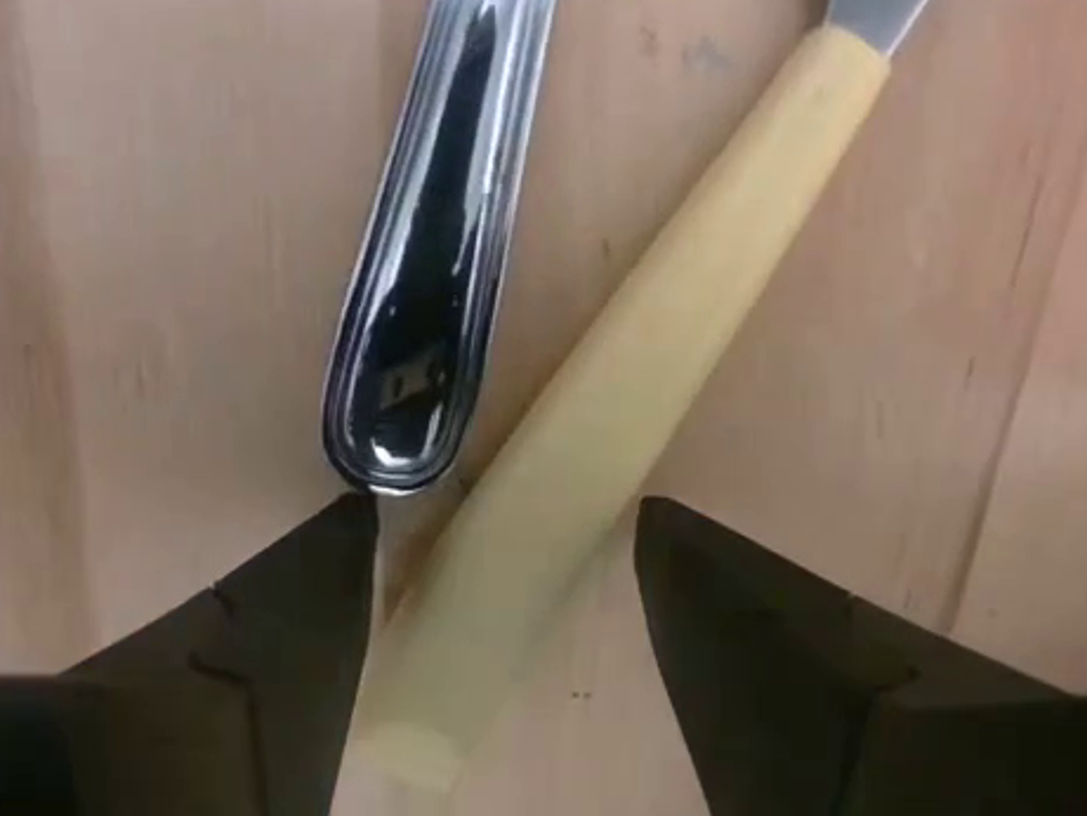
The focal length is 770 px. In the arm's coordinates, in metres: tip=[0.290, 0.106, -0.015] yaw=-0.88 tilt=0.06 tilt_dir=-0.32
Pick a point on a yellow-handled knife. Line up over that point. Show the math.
Yellow-handled knife: pixel (604, 404)
Where the gripper would land: (517, 525)
Offset right in the image ≈ 0.010 m
Offset up in the image ≈ 0.019 m
Image right, in the arm's axes = (cos(yaw), sin(yaw)) = (cos(-0.88), sin(-0.88)) = (0.637, -0.771)
Image up, in the arm's axes = (-sin(yaw), cos(yaw)) = (0.771, 0.637)
Move = offset right * image right + offset up * image up = 0.010 * (0.637, -0.771) + 0.019 * (0.771, 0.637) = (0.021, 0.004) m
Target = tip + move = (0.290, 0.106) + (0.021, 0.004) = (0.311, 0.110) m
Distance to move = sqrt(0.021^2 + 0.004^2) = 0.021 m
Lined up before the move (within 0.02 m)? 0.021 >= 0.02, so no
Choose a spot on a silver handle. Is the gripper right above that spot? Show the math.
Silver handle: pixel (432, 298)
Where the gripper would land: (517, 525)
Offset right in the image ≈ -0.012 m
Offset up in the image ≈ 0.033 m
Image right, in the arm's axes = (cos(yaw), sin(yaw)) = (cos(-0.88), sin(-0.88)) = (0.637, -0.771)
Image up, in the arm's axes = (-sin(yaw), cos(yaw)) = (0.771, 0.637)
Move = offset right * image right + offset up * image up = -0.012 * (0.637, -0.771) + 0.033 * (0.771, 0.637) = (0.018, 0.030) m
Target = tip + move = (0.290, 0.106) + (0.018, 0.030) = (0.308, 0.136) m
Distance to move = sqrt(0.018^2 + 0.030^2) = 0.035 m
Lined up (within 0.02 m)? 0.035 >= 0.02, so no
